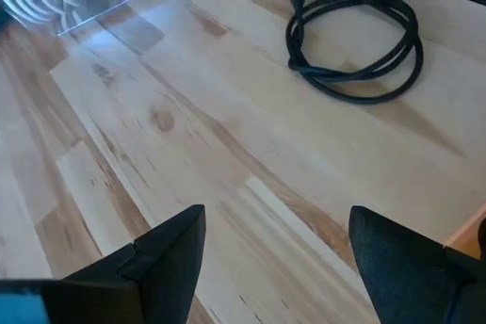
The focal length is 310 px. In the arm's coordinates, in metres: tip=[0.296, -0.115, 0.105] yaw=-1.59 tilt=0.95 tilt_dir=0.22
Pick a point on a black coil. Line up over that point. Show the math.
Black coil: pixel (319, 75)
Going straight down, the gripper lands at: (321, 283)
Error right in the image ~ 0.021 m
Error up in the image ~ 0.156 m
Image right, in the arm's axes = (cos(yaw), sin(yaw)) = (cos(-1.59), sin(-1.59)) = (-0.019, -1.000)
Image up, in the arm's axes = (-sin(yaw), cos(yaw)) = (1.000, -0.019)
Move = error right * image right + error up * image up = 0.021 * (-0.019, -1.000) + 0.156 * (1.000, -0.019) = (0.156, -0.024) m
New position = tip + move = (0.296, -0.115) + (0.156, -0.024) = (0.452, -0.139) m
Distance to move = sqrt(0.156**2 + (-0.024)**2) = 0.158 m
Lined up already (within 0.02 m)? 0.158 >= 0.02, so no
